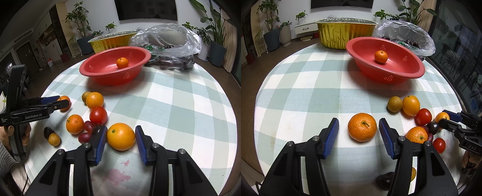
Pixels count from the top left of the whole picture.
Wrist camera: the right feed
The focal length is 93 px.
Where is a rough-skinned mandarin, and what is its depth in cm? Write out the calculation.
Pixel: (362, 127)
Opposite edges: (349, 120), (375, 134)
Apparent size = √((375 − 349)² + (134 − 120)²) = 30 px
Actual size ≈ 3.7 cm
Depth = focal length × actual size / apparent size = 93 × 3.7 / 30 = 11.5 cm
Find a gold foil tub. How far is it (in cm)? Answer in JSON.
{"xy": [345, 36], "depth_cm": 23.9}
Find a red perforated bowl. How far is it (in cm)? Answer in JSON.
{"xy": [406, 74], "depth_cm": 13.9}
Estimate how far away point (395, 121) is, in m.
0.148
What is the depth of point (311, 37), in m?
1.571
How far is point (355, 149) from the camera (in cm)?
11.3
